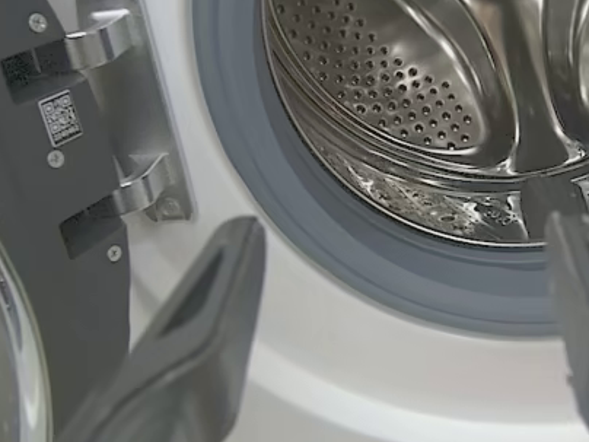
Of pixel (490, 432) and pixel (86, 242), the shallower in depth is pixel (86, 242).
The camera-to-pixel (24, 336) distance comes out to 24 centimeters.
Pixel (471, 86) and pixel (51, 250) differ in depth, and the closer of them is pixel (51, 250).
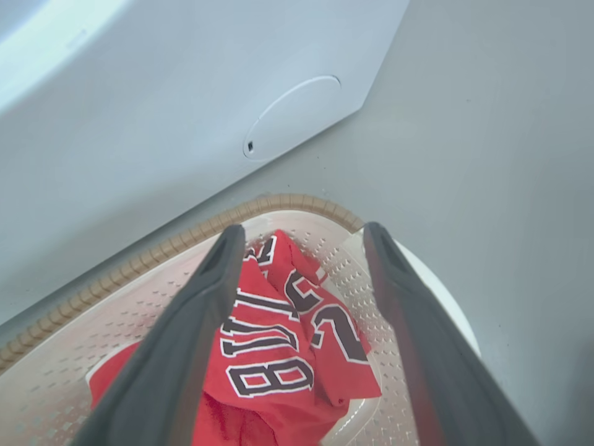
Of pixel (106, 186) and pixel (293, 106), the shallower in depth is pixel (106, 186).
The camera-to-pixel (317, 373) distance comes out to 24 centimeters.
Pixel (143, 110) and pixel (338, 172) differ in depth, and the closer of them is pixel (143, 110).
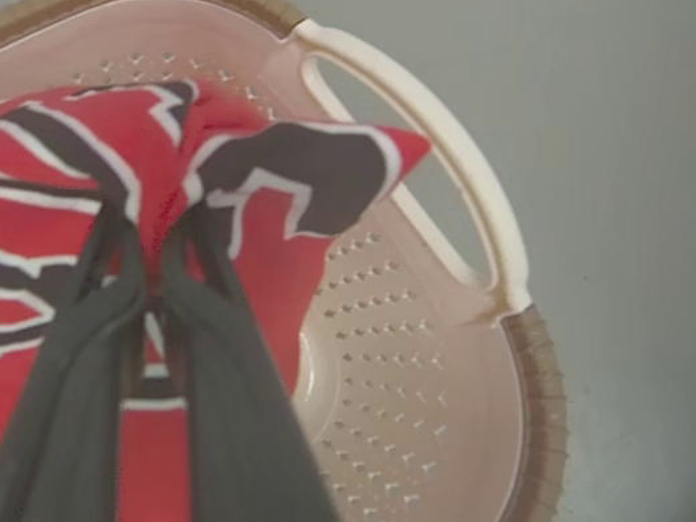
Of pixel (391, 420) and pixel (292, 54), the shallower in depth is pixel (292, 54).
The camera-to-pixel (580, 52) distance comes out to 43 centimeters.
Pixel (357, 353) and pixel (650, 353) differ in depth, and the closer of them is pixel (357, 353).
